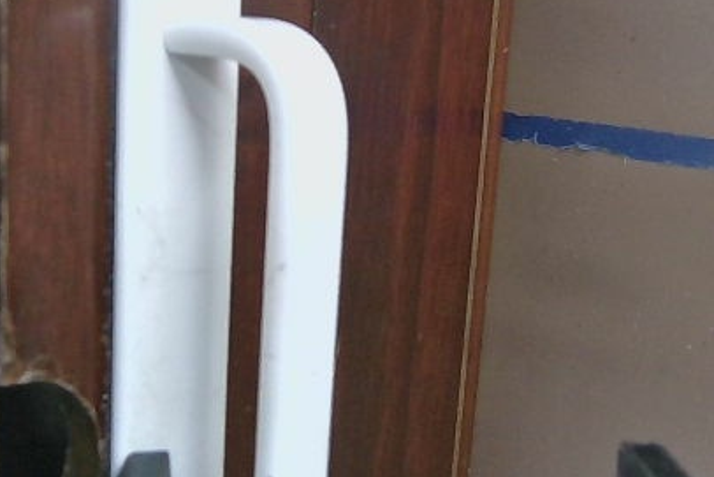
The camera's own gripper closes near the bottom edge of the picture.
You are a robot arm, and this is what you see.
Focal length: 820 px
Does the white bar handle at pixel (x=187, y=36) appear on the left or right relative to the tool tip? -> left
